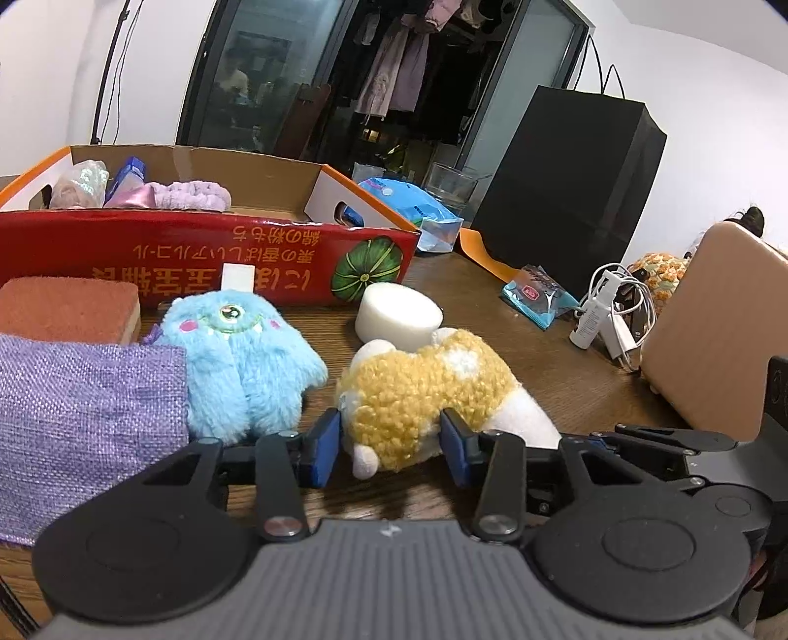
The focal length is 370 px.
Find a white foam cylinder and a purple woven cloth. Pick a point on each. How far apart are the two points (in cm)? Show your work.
White foam cylinder: at (399, 315), depth ≈ 24.5 cm
Purple woven cloth: at (84, 414), depth ≈ 9.2 cm
Gap in the image plane ≈ 11.8 cm
Depth gap = 24.5 − 9.2 = 15.3 cm
Distance = √(gap in the image plane² + depth gap²) = √(11.8² + 15.3²) = 19.3 cm
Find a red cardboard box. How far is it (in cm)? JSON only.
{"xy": [207, 261], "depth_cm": 20.4}
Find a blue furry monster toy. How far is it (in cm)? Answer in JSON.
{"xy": [242, 360], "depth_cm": 15.9}
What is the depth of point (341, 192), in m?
0.379
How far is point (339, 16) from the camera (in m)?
1.321
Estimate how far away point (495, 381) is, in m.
0.168
